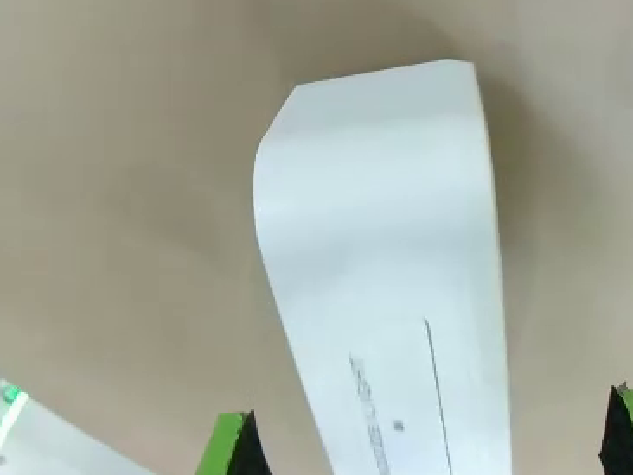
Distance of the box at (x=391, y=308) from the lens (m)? 0.130 m.
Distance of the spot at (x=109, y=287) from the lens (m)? 0.231 m.
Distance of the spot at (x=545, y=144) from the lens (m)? 0.183 m.
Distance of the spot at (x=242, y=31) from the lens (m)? 0.177 m.
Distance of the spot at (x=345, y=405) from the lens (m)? 0.146 m.
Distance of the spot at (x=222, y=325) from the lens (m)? 0.233 m.
